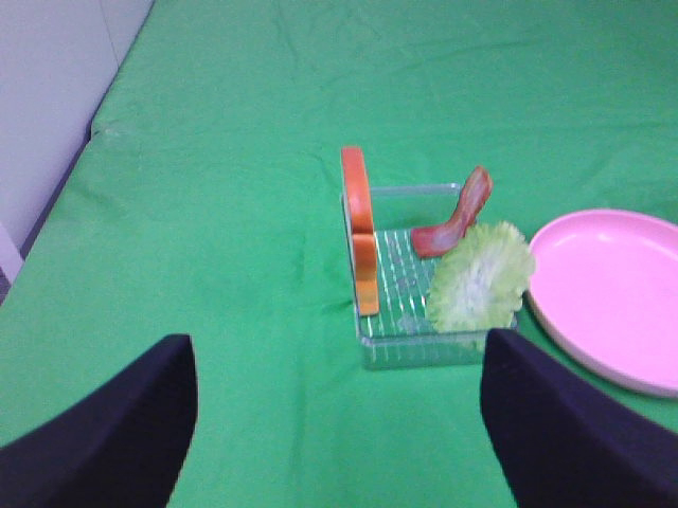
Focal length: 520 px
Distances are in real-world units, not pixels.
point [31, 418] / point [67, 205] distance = 26.9 cm
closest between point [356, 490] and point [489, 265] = point [356, 490]
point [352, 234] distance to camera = 43.2 cm
